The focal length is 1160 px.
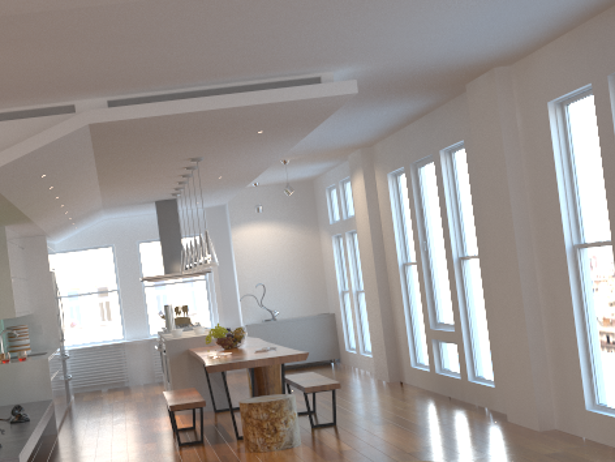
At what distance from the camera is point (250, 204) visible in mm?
17116

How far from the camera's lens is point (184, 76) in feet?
24.0

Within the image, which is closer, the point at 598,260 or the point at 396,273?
the point at 598,260

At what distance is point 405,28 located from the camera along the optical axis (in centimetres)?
679

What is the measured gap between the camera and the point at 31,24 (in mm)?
5399

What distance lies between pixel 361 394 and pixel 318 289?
4.87 m

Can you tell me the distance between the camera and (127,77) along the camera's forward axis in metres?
7.08

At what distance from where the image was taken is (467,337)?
1074 cm

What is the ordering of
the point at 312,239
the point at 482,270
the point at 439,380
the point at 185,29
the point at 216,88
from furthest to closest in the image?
the point at 312,239 > the point at 439,380 > the point at 482,270 > the point at 216,88 > the point at 185,29

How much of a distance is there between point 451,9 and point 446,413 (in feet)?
15.5

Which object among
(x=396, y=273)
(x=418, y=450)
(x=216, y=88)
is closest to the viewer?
(x=216, y=88)

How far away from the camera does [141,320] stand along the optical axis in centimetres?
1730

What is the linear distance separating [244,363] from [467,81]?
9.60 feet

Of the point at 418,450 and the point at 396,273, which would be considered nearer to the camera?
the point at 418,450

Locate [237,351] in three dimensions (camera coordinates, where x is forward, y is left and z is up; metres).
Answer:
(11.06, 0.67, -1.16)

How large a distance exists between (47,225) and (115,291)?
4238 millimetres

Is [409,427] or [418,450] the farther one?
[409,427]

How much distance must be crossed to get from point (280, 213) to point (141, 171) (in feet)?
20.9

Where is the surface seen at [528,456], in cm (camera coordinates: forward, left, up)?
(772, -145, -148)

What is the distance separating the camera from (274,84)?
7896mm

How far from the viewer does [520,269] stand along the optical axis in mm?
8715

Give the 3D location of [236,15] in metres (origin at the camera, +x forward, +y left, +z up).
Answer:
(5.83, 0.36, 1.08)

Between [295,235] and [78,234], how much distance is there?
10.7 ft
